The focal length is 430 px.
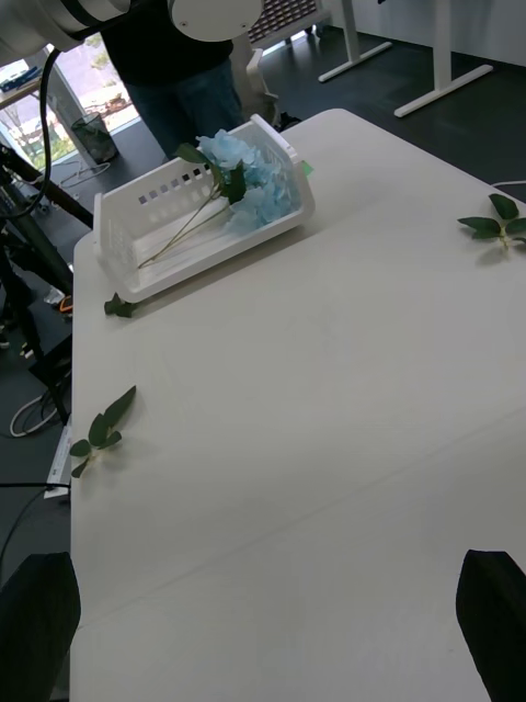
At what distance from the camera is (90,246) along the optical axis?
3.337ft

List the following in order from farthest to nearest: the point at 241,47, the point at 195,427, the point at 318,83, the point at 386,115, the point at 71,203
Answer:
the point at 318,83 → the point at 386,115 → the point at 241,47 → the point at 71,203 → the point at 195,427

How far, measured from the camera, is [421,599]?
350mm

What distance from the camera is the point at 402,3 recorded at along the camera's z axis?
287.6 centimetres

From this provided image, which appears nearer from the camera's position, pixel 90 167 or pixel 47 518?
pixel 47 518

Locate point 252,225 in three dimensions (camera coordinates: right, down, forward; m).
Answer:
(-0.009, -0.218, 0.739)

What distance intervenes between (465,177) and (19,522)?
166.7cm

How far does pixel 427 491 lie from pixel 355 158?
0.680m

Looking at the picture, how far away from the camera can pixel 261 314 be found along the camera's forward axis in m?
0.647

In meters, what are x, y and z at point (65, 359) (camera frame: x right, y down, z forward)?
(-0.808, 0.028, 1.803)

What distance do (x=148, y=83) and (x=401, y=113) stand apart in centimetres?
171.7

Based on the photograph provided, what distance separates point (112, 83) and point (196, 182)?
3.819 metres

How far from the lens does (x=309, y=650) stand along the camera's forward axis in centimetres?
35.3

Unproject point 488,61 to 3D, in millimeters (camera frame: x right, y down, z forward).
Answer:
(1331, -1679, 2460)

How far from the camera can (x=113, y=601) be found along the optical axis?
438mm

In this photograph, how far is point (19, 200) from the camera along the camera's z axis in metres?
1.057

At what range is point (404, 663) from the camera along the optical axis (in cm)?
32.7

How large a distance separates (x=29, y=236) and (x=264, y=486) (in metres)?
0.937

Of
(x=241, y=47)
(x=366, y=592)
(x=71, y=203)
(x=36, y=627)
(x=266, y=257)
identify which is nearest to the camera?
(x=36, y=627)

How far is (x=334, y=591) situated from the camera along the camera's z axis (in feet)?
1.231

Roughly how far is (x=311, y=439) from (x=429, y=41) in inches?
132.68

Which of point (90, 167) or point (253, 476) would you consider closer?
point (253, 476)

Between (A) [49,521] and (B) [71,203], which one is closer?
(B) [71,203]
